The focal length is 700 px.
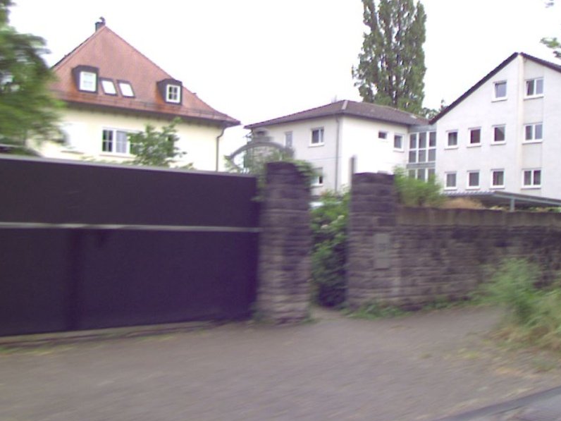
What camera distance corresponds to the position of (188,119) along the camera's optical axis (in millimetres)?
43227

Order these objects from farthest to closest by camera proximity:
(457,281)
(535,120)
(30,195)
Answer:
(535,120) > (457,281) > (30,195)

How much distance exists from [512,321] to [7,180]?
6536 millimetres

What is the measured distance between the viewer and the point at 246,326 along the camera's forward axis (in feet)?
31.5

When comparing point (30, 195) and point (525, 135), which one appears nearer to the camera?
point (30, 195)

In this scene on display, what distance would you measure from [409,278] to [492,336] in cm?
256

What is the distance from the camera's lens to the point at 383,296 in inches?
440

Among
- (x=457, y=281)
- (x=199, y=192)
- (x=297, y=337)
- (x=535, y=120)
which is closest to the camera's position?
(x=297, y=337)

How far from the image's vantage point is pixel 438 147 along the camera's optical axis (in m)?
49.0

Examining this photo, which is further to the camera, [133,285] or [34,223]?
[133,285]

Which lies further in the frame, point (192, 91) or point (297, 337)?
point (192, 91)

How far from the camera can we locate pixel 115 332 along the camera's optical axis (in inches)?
347

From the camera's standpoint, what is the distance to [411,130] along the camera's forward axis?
51182 mm

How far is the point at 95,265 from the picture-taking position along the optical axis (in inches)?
340

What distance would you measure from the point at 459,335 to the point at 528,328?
0.87m

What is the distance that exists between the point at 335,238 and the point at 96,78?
31.1 m

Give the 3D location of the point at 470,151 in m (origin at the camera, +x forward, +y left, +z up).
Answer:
(46.90, -12.83, 3.77)

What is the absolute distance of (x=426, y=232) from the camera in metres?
11.9

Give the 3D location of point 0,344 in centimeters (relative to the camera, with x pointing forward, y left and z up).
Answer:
(798, 317, -146)

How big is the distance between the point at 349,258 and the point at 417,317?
1.45 metres

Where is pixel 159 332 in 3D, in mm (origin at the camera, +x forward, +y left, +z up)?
(8889, 1526, -1494)

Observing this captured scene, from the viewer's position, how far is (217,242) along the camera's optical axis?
9720 mm

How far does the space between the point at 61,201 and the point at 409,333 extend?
4676 millimetres
